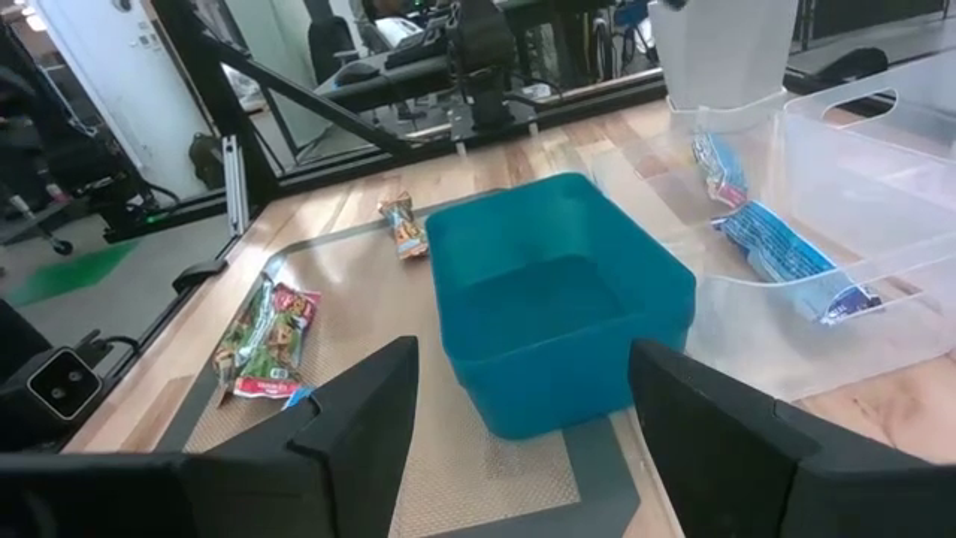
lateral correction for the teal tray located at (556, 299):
right
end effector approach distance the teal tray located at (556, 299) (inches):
9
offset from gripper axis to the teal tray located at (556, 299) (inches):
2 right / 4 down
